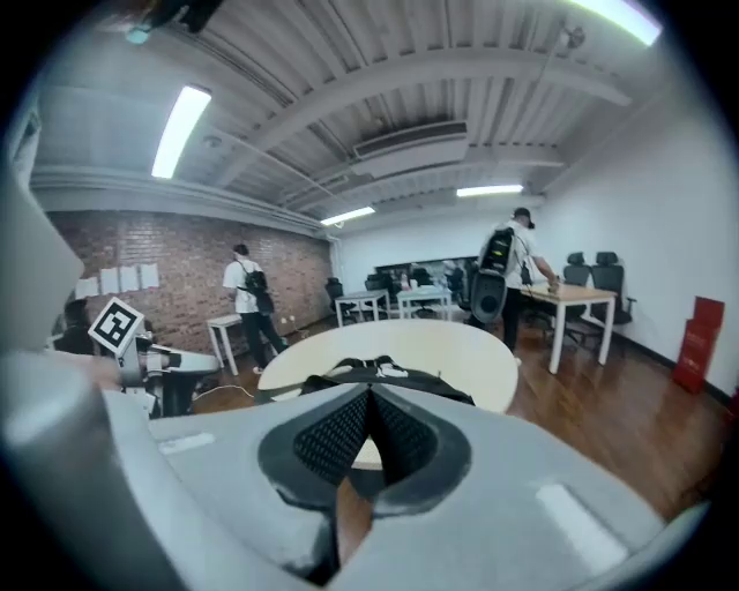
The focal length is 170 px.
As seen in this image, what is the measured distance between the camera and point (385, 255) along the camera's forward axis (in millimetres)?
4836

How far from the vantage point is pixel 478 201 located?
3.284 metres

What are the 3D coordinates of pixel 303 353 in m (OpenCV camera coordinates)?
(-0.320, 0.257, 0.772)

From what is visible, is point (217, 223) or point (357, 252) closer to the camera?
point (217, 223)

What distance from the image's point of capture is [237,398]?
1.506m

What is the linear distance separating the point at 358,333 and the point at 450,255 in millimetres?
4120

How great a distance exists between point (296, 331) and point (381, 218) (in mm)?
3399

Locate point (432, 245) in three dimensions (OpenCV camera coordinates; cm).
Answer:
(161.5, -142.4, 436.2)

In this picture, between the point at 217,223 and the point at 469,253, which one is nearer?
the point at 217,223

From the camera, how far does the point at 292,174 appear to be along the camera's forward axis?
8.107 feet

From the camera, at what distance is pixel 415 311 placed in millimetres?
4529

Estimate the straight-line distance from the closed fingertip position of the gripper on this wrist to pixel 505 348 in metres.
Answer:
0.699

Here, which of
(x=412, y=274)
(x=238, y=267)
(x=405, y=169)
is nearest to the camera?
(x=238, y=267)

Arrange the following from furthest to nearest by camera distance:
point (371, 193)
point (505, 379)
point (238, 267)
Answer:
point (371, 193) > point (238, 267) > point (505, 379)

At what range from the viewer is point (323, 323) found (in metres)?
4.418

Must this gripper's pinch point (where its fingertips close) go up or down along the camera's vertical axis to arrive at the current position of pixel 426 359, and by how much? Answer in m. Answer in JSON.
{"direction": "down", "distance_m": 0.168}

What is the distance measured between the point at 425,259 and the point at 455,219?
128.8cm

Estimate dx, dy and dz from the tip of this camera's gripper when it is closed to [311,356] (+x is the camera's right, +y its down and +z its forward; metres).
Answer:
(-0.263, 0.204, 0.638)

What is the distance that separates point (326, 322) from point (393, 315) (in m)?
1.760

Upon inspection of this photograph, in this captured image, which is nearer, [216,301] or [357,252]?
[216,301]

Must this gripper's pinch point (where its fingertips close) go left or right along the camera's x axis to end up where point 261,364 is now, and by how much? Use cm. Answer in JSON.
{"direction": "left", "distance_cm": 142.1}

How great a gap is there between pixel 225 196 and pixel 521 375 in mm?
4501

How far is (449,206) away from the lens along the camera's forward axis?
3494 mm

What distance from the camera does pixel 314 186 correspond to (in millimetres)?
2797

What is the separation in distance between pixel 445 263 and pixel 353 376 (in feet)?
14.897

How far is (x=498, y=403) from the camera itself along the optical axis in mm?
318

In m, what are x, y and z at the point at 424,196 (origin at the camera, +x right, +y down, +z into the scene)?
(1.305, -2.520, 3.839)
